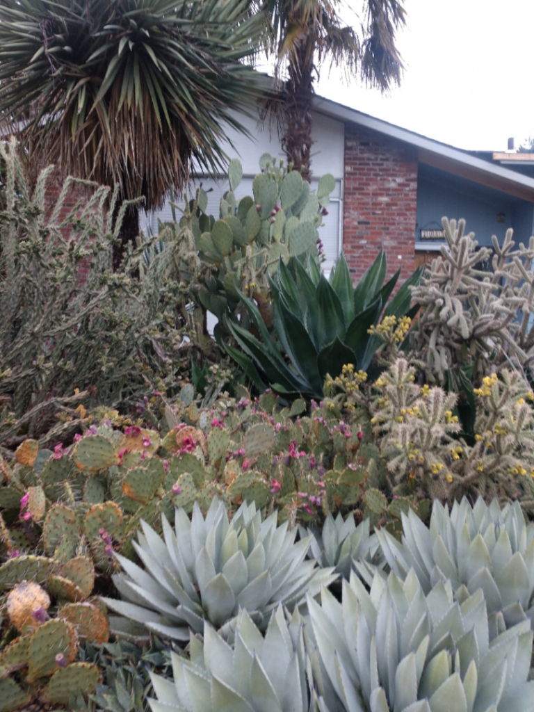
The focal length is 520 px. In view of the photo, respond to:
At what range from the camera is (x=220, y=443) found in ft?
7.07

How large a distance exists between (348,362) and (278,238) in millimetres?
1498

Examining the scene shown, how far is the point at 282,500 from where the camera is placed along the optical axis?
6.57 feet

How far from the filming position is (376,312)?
123 inches

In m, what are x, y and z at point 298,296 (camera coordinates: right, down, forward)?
(0.21, -0.40, 3.48)

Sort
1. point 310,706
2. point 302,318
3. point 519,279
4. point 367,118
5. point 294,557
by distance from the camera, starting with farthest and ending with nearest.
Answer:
point 367,118 → point 302,318 → point 519,279 → point 294,557 → point 310,706

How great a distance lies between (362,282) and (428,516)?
1.98m

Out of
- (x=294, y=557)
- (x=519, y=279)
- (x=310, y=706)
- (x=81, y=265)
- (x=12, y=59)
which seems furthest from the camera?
(x=81, y=265)

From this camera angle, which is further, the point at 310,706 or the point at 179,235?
the point at 179,235

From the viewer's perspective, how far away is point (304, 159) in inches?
335

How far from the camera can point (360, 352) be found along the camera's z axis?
10.6 ft

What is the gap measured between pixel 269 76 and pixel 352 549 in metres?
7.35

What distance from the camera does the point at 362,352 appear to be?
10.6ft

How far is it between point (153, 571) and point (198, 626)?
0.64 ft

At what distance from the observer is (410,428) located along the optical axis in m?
1.97

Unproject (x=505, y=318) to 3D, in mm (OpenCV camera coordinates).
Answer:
(1141, -182, 2502)

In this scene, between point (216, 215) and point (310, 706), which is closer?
point (310, 706)

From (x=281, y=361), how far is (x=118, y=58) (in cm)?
384

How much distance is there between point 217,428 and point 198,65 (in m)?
4.96

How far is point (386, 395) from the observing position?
7.41ft

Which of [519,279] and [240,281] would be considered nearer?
[519,279]

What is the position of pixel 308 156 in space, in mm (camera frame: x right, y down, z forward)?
(681, -3291, 8594)

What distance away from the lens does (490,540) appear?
5.07ft
